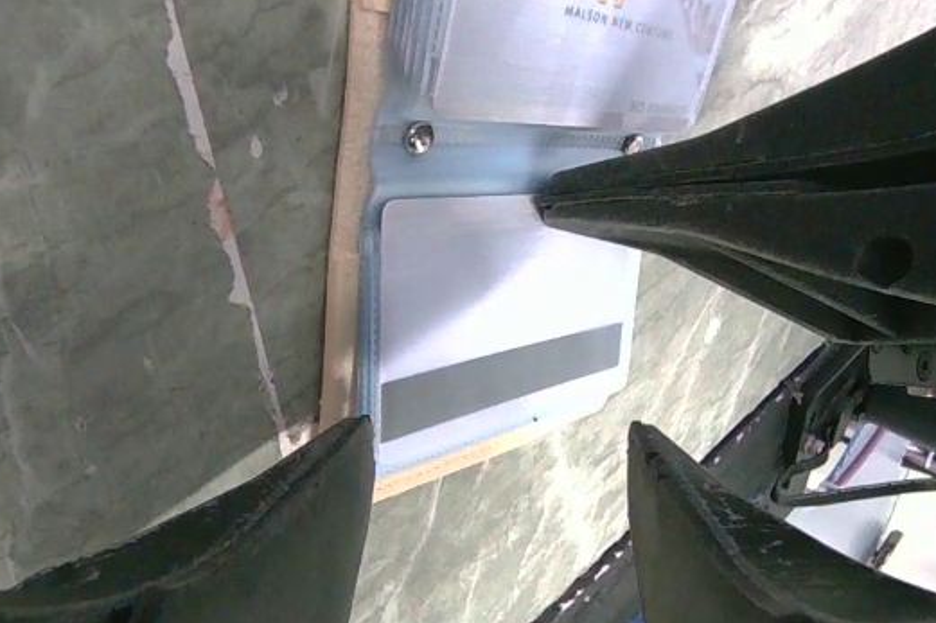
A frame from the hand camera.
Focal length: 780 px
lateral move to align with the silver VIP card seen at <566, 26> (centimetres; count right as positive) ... 1.3
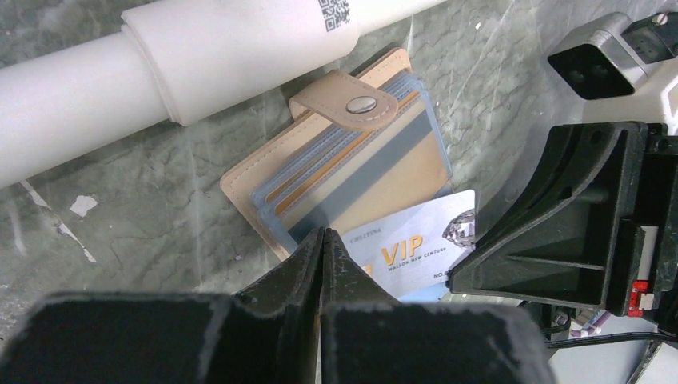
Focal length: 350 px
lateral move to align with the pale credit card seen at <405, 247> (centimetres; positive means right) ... 4.2
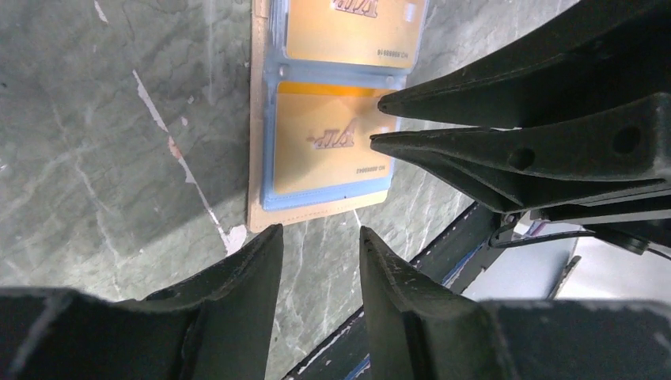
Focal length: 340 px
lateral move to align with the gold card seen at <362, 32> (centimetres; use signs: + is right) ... 1.8
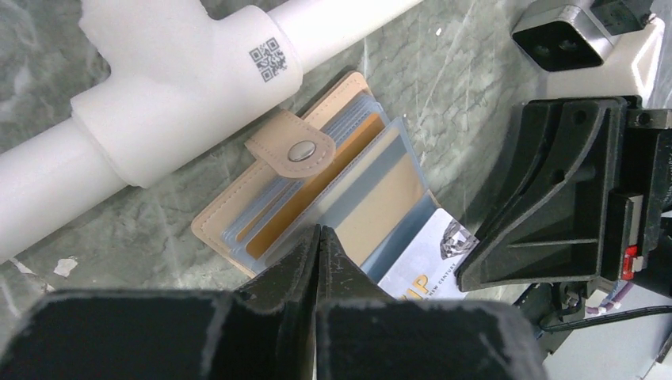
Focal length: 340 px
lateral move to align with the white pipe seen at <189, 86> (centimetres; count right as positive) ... -3.7
